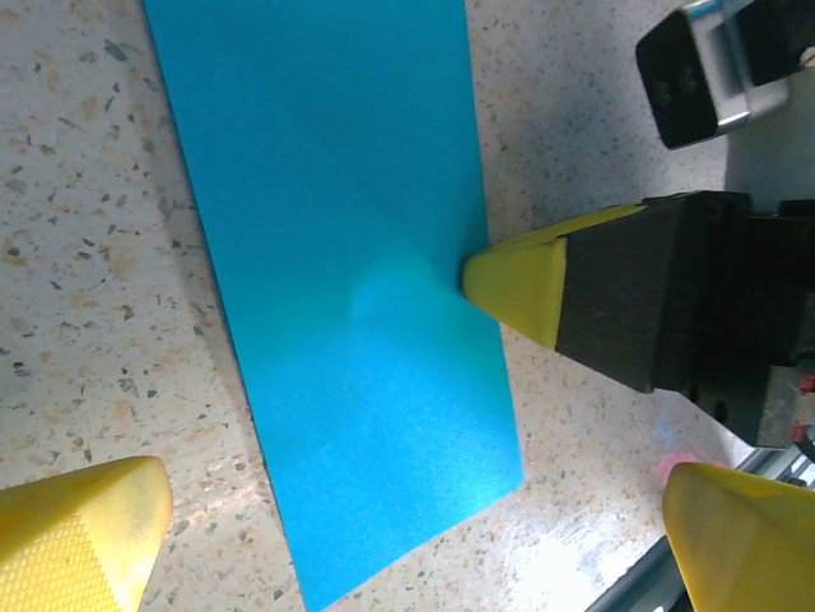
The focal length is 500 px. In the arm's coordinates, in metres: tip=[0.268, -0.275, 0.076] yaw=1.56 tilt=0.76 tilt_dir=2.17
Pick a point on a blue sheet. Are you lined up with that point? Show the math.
Blue sheet: pixel (324, 114)
Going straight down, the gripper lands at: (279, 410)
Offset right in the picture ≈ 0.014 m
Offset up in the picture ≈ 0.087 m
Picture right, in the arm's axes = (cos(yaw), sin(yaw)) = (cos(1.56), sin(1.56)) = (0.011, 1.000)
Picture up, in the arm's axes = (-sin(yaw), cos(yaw)) = (-1.000, 0.011)
Move = offset right × picture right + offset up × picture up = 0.014 × (0.011, 1.000) + 0.087 × (-1.000, 0.011) = (-0.087, 0.015) m
Goal = tip + move = (0.268, -0.275) + (-0.087, 0.015) = (0.181, -0.260) m
Distance to move = √((-0.087)² + 0.015²) = 0.088 m
Lined up (within 0.02 m)? 0.088 ≥ 0.02, so no
